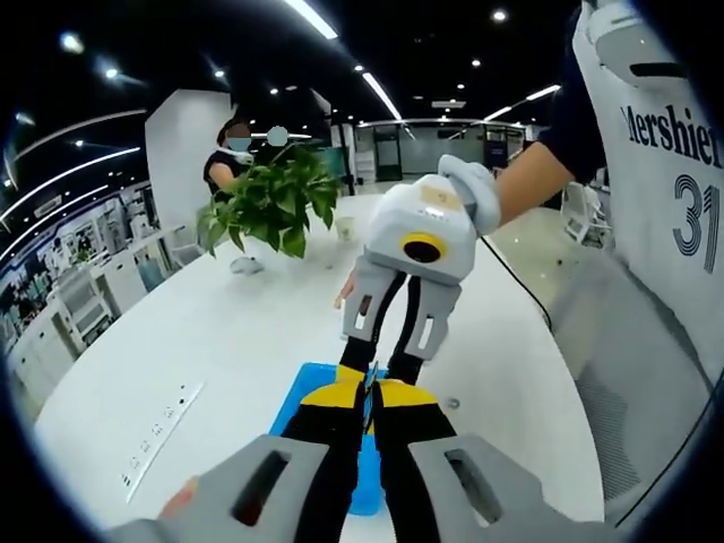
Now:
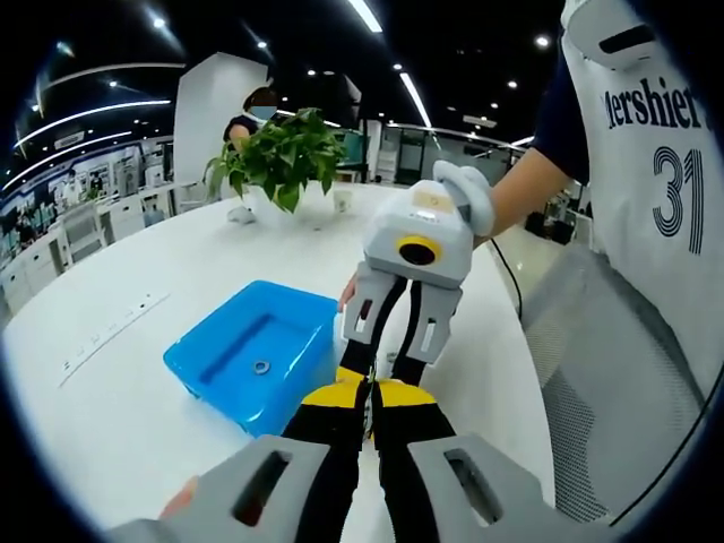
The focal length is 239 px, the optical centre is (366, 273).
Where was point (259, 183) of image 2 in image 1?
[261, 237]
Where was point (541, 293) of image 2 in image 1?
[566, 297]
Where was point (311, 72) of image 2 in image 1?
[274, 91]
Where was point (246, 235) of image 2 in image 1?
[255, 287]
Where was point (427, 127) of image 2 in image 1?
[397, 120]
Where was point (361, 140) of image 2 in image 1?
[341, 152]
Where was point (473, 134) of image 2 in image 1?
[444, 117]
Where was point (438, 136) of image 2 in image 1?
[410, 126]
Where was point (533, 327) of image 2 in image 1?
[562, 330]
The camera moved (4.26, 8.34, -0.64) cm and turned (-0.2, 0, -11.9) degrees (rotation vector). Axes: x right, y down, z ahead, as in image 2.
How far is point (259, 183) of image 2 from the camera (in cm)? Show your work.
In image 1: (261, 237)
Lens distortion: too large to triangulate
Depth ≈ 49.9 cm
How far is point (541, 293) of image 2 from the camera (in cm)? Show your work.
In image 1: (566, 297)
Lens distortion: too large to triangulate
Depth ≈ 32.9 cm
